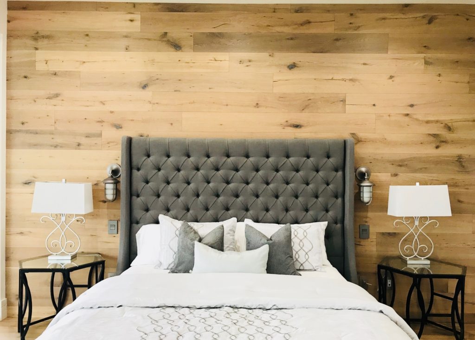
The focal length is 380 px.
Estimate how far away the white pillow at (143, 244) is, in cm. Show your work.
Edge pixels: (147, 224), (144, 265)
Real size ≈ 30.5 cm
Apparent size = √((147 - 144)² + (265 - 224)²) = 41 px
Depth = focal length · real size / apparent size = 380 · 30.5 / 41 = 282.7 cm
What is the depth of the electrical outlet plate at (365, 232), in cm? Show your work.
Edge pixels: (364, 224), (364, 239)
Real size ≈ 12.2 cm
Apparent size = 239 - 224 = 15 px
Depth = focal length · real size / apparent size = 380 · 12.2 / 15 = 309.1 cm
